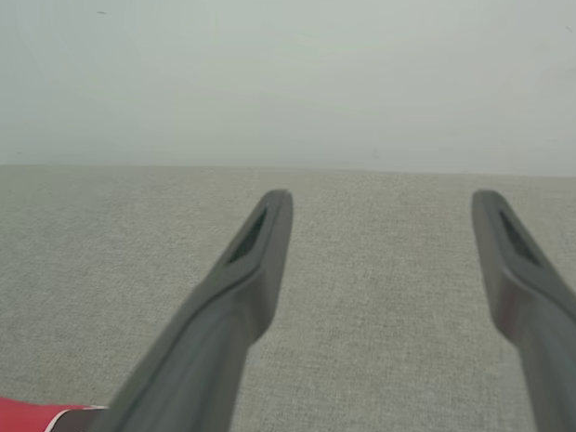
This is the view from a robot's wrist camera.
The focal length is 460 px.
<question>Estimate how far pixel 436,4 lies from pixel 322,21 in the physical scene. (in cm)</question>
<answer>14.7 cm.</answer>
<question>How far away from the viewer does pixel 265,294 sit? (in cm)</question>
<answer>8.9 cm.</answer>
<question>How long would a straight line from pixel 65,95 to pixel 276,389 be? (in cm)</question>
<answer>68.5 cm.</answer>
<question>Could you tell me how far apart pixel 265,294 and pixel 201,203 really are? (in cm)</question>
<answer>39.9 cm.</answer>
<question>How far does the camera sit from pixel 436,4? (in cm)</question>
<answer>51.2 cm.</answer>
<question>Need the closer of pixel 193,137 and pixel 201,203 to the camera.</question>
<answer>Pixel 201,203.</answer>
